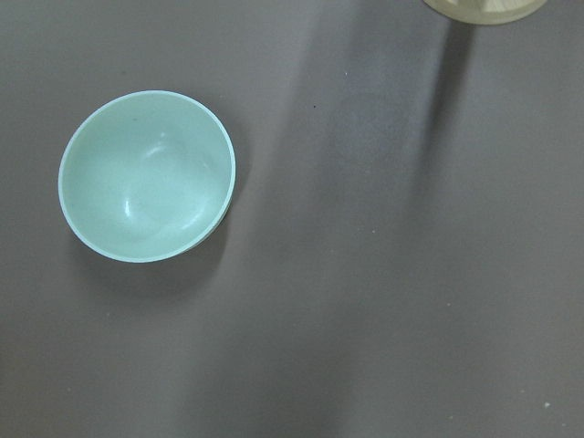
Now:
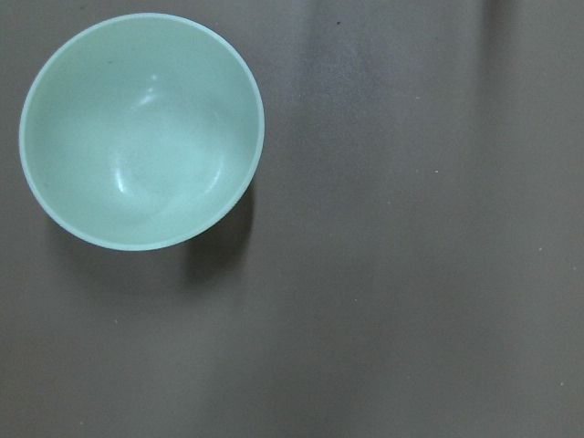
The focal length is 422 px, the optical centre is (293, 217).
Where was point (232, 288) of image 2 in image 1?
[199, 302]
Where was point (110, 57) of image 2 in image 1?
[135, 116]
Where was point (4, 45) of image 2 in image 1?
[61, 94]
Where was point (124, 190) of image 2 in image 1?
[130, 214]
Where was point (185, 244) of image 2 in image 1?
[169, 260]
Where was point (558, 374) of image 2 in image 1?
[451, 410]
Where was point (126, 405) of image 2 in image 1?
[103, 382]
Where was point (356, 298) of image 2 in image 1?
[295, 323]
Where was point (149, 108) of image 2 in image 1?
[159, 154]
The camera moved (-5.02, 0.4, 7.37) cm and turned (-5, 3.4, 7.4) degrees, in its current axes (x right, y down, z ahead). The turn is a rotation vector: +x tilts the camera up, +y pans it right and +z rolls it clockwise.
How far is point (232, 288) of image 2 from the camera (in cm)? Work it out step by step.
Match in image 1: (199, 302)
Lens distortion: small
With the camera's turn undone = (199, 302) rotated by (5, -3.4, -7.4) degrees = (183, 278)
Parallax in x = 183 - 232 = -49 px
Pixels from centre = 183 - 293 = -110 px
Depth = (focal length * move right - pixels from centre * move ahead) / parallax = (422 * (-5.02) - (-110) * 7.37) / (-49) = (-2118.44 - (-810.7)) / (-49) = -1307.74 / (-49) = 26.7 cm
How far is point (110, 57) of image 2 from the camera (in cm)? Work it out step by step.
Match in image 1: (135, 116)
Lens distortion: small
With the camera's turn undone = (135, 116) rotated by (5, -3.4, -7.4) degrees = (87, 97)
Parallax in y = 97 - 57 = 40 px
Pixels from centre = 97 - 217 = -120 px
Depth = (focal length * move down - pixels from centre * move ahead) / parallax = (422 * 0.4 - (-120) * 7.37) / 40 = (168.8 - (-884.4)) / 40 = 1053.2 / 40 = 26.3 cm
